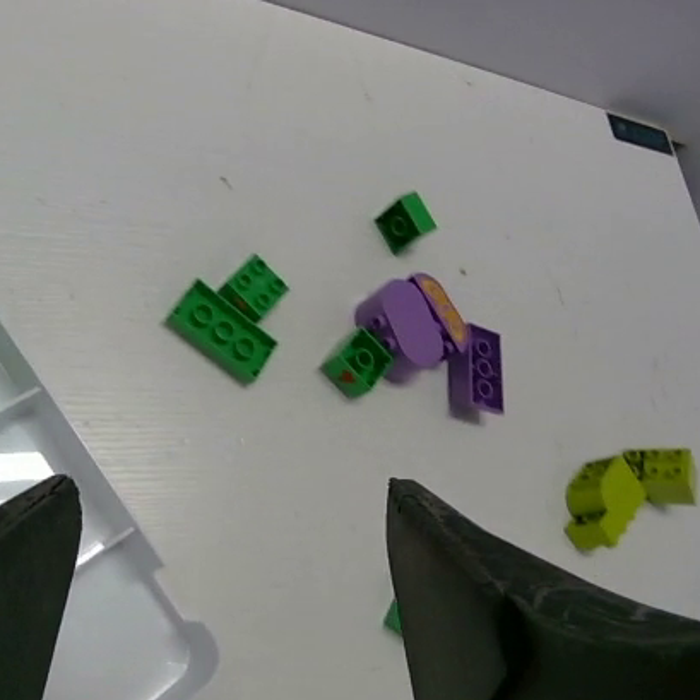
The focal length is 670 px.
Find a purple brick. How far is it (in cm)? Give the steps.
Pixel: (394, 315)
Opposite edges: (378, 289), (423, 366)
Size in pixels = √((423 - 378)² + (366 - 289)²) = 89 px
Real size ≈ 5.8 cm
Depth = focal length · real size / size in pixels = 670 · 5.8 / 89 = 43.7 cm
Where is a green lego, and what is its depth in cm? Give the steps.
Pixel: (204, 317)
Opposite edges: (180, 300), (264, 365)
Size in pixels = √((264 - 180)² + (365 - 300)²) = 106 px
Real size ≈ 6.4 cm
Depth = focal length · real size / size in pixels = 670 · 6.4 / 106 = 40.5 cm
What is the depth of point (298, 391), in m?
0.426
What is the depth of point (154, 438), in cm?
37.4
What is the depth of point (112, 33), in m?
0.438
